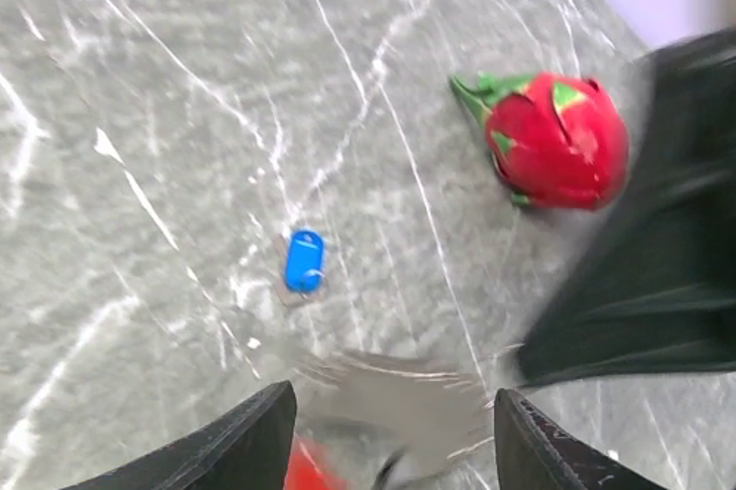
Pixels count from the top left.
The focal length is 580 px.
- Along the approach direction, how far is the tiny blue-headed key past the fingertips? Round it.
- 0.20 metres.
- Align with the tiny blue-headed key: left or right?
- Left.
